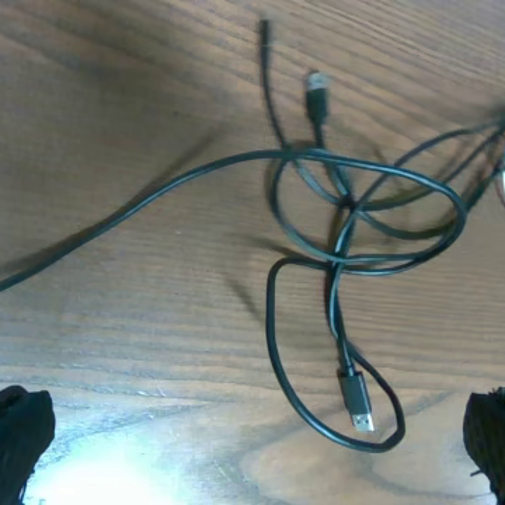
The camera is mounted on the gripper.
[request] The small plug located at (354,392) is on the left or the right of the end effector?
A: right
B: left
[reply] A
[request] how much further forward from fingertips to the small plug located at (354,392)
A: 16.0 cm
B: 32.7 cm
[reply] A
